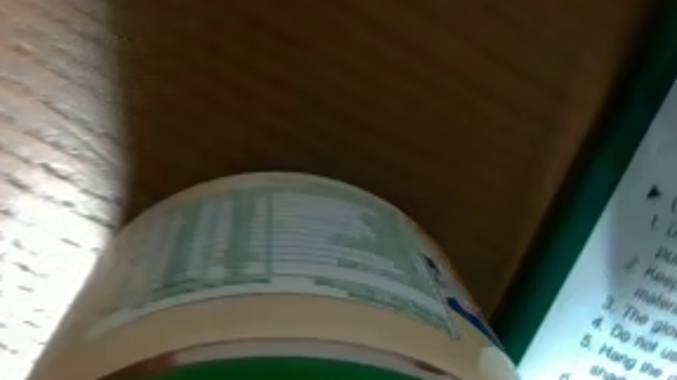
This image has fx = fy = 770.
[request] What is the Euclidean distance between the spot at (x=12, y=223) and the spot at (x=564, y=218) in inches?
[reply] 3
[request] How far is the spot at (x=560, y=364) from where the picture was taken in inches?
[reply] 5
[request] Is it more than 11 inches from the camera to the spot at (x=564, y=218)? Yes or no?
[reply] no
